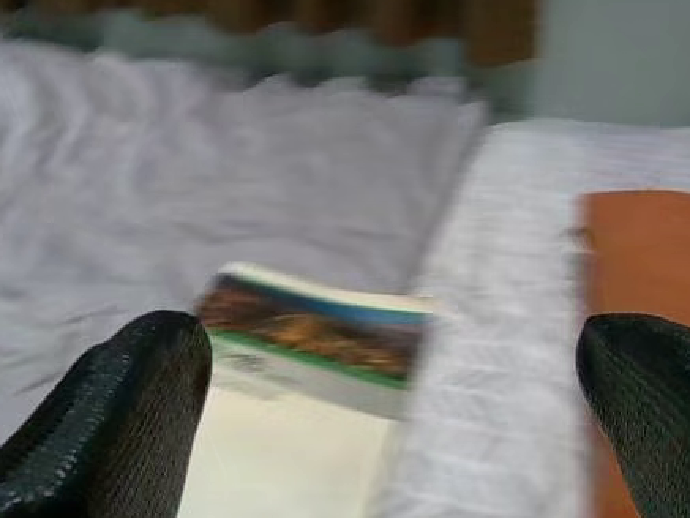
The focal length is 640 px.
- Please compute the straight-line distance between the surface at 179,89 and the book seen at 296,439. (Unit: m) Reply in plain English.
- The 3D distance between the surface at 179,89 and the book seen at 296,439 comes to 0.801m.
- Please compute the straight-line distance between the surface at 365,264 and the surface at 427,307. (Unit: m) Reply in plain English.
- The 3D distance between the surface at 365,264 and the surface at 427,307 comes to 0.098m.
- Please compute the straight-line distance between the surface at 269,188 and the surface at 682,409. (Unit: m) Reply in plain English.
- The 3D distance between the surface at 269,188 and the surface at 682,409 comes to 0.760m.
- Please compute the straight-line distance between the surface at 321,277 and the surface at 188,359. (Unit: m) Reply in plain English.
- The 3D distance between the surface at 321,277 and the surface at 188,359 comes to 0.540m.
- please estimate depth for the surface at 321,277
(Unit: m) Reply in plain English.
- The camera sees the surface at 321,277 at a depth of 0.631m.
